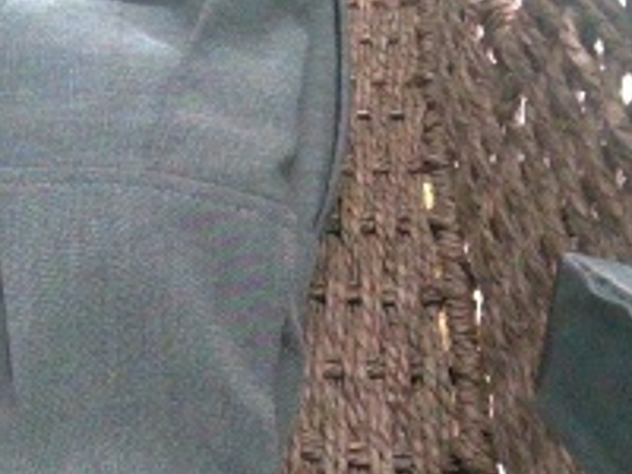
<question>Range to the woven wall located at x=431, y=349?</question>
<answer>216 millimeters</answer>
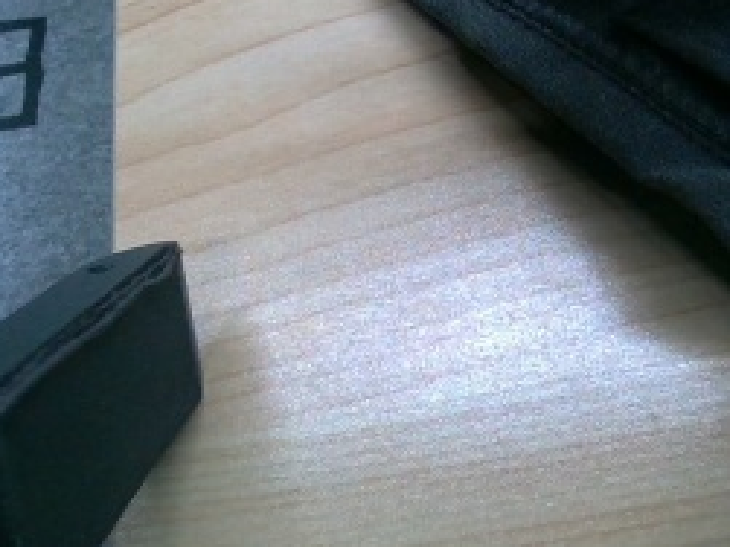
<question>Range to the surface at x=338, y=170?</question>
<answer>117 millimeters</answer>
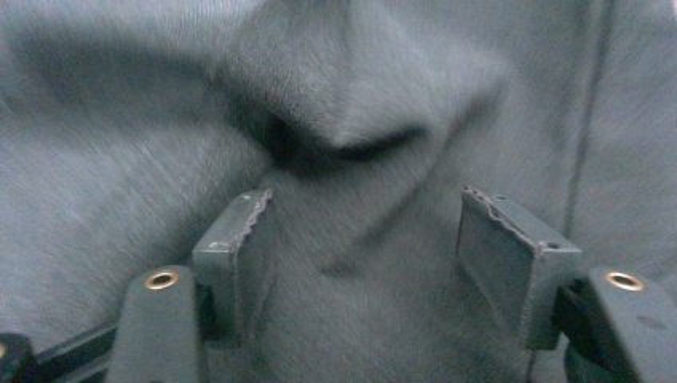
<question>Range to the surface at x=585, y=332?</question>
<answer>62 millimeters</answer>
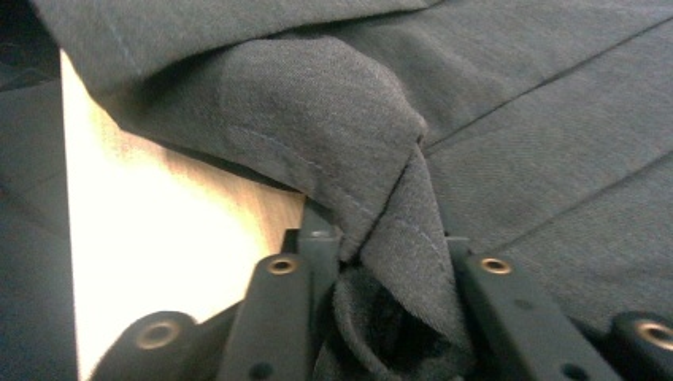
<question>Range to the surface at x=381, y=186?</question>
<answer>83 millimeters</answer>
